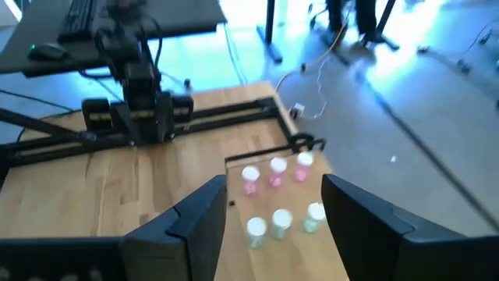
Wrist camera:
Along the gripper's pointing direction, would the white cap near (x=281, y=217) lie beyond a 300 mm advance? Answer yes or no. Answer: No.
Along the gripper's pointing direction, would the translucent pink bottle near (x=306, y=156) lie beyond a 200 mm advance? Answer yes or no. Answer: Yes.
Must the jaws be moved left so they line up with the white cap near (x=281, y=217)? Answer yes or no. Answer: No.
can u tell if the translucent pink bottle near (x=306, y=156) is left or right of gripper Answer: Right.
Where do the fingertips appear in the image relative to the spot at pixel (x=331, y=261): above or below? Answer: Above.
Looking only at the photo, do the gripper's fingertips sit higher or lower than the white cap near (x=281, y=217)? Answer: Higher.
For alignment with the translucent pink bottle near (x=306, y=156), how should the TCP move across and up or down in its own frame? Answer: 78 mm to the right, 124 mm down.
